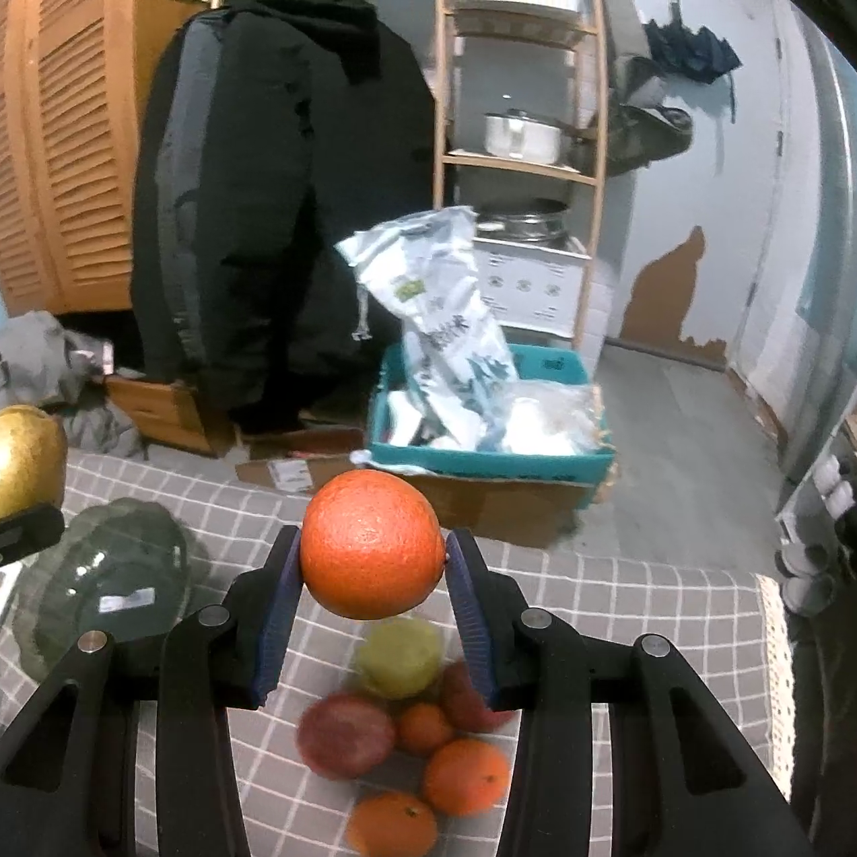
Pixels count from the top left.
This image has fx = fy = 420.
**Question:** I'm about to grab the orange at 371,548. How wide is it? A rough figure will do.
**Answer:** 38mm

**Question:** Measure the orange at 371,548 to the teal box at 536,363, straight line. A rough figure will do.
**Answer:** 703mm

**Question:** How far away does the red apple at 342,736 sit from the point where this was shot? A rough figure will do.
**Answer:** 228mm

